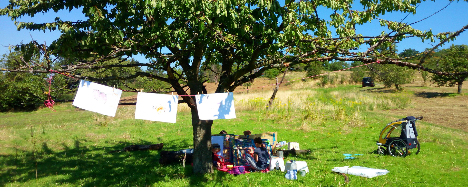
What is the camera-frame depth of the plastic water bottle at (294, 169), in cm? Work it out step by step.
Edges: (294, 160), (294, 179)
True size parallel to the image plane ≈ 40.5 cm
Size in pixels = 179 - 160 = 19 px
Focal length ≈ 280 px
Distance = focal length × true size / size in pixels = 280 × 40.5 / 19 = 596.8 cm
